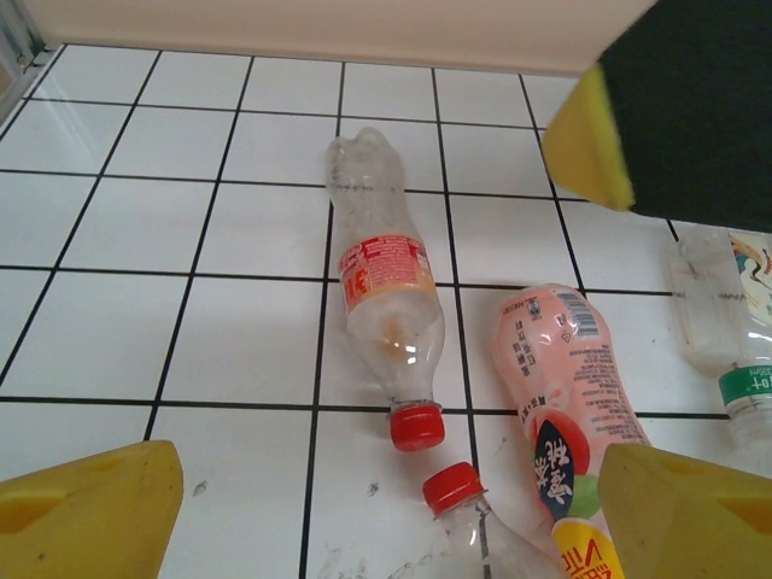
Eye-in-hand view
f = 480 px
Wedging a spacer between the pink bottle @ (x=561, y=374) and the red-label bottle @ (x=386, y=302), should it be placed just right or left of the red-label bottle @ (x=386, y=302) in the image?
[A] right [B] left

A

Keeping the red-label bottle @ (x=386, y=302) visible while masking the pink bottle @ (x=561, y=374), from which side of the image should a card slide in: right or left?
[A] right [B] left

A

